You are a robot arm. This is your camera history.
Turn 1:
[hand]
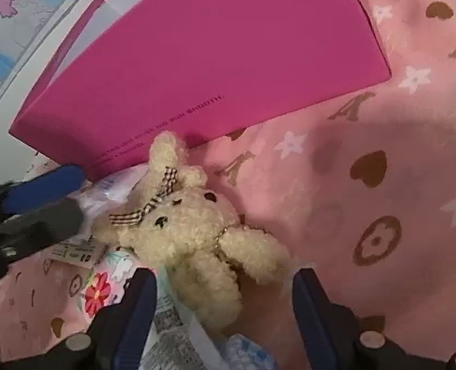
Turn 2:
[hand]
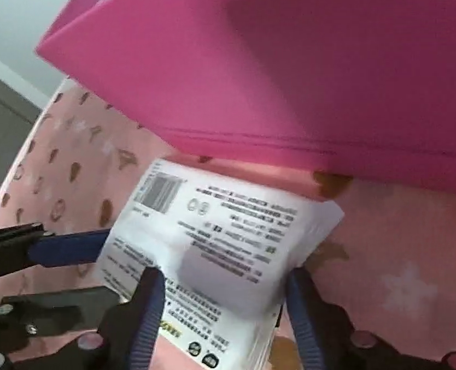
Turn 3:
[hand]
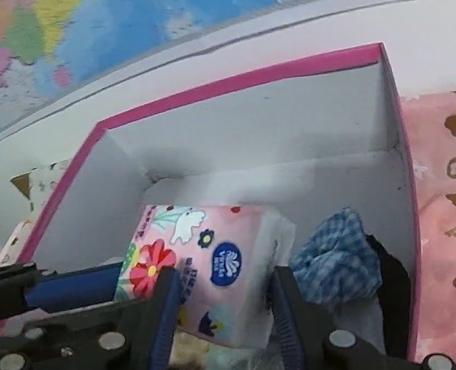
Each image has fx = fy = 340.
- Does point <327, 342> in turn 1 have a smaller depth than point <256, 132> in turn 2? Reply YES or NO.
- YES
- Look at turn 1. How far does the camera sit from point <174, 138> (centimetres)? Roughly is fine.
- 20 centimeters
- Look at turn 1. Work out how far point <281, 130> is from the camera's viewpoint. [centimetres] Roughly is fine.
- 19 centimeters
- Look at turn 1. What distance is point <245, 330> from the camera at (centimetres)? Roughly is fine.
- 14 centimeters
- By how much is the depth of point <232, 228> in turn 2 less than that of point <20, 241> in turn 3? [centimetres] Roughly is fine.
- 36 centimeters
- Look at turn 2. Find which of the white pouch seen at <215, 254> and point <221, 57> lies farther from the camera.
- The white pouch seen at <215, 254>
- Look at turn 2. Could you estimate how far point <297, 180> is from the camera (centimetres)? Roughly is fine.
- 15 centimeters
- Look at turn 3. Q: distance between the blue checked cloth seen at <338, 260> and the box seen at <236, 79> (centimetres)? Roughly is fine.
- 17 centimeters
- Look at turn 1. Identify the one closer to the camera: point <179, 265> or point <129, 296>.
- Point <129, 296>
